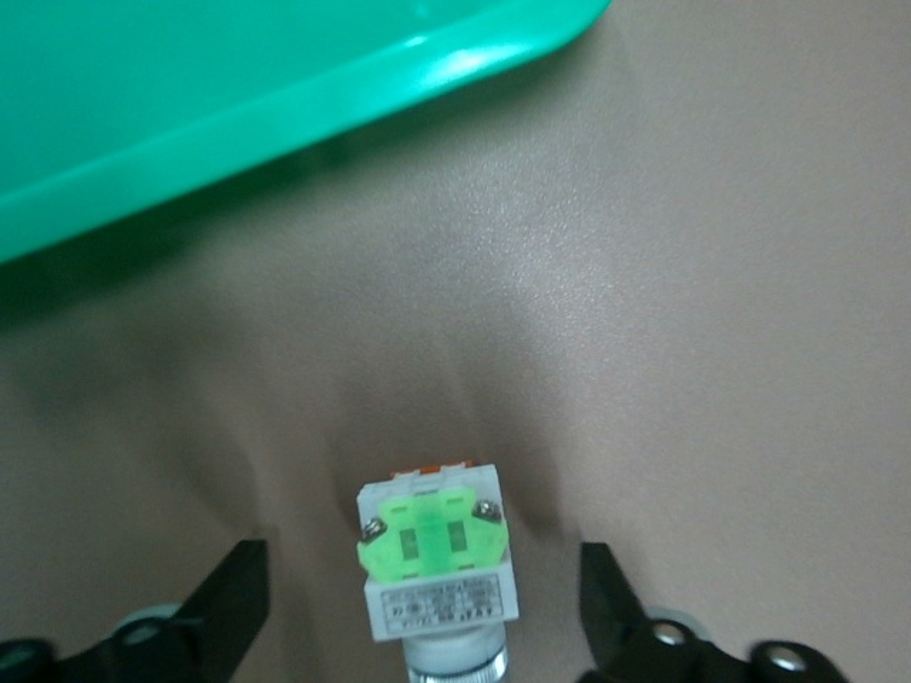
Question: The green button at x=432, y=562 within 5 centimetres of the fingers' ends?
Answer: yes

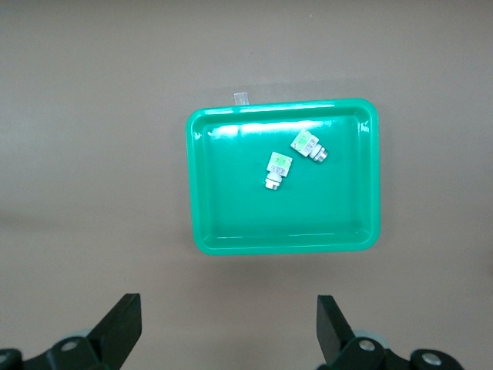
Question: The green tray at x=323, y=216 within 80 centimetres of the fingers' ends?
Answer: yes

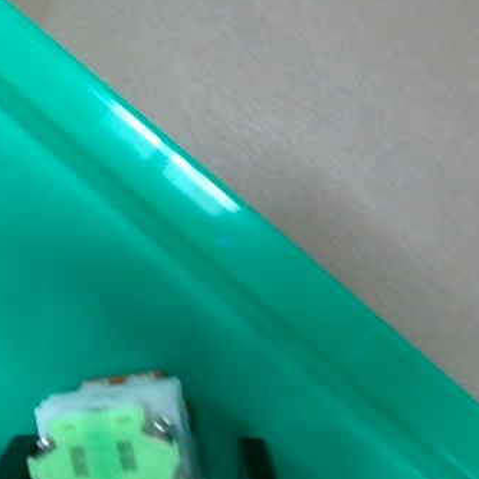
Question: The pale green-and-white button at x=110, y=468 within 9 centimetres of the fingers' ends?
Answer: yes

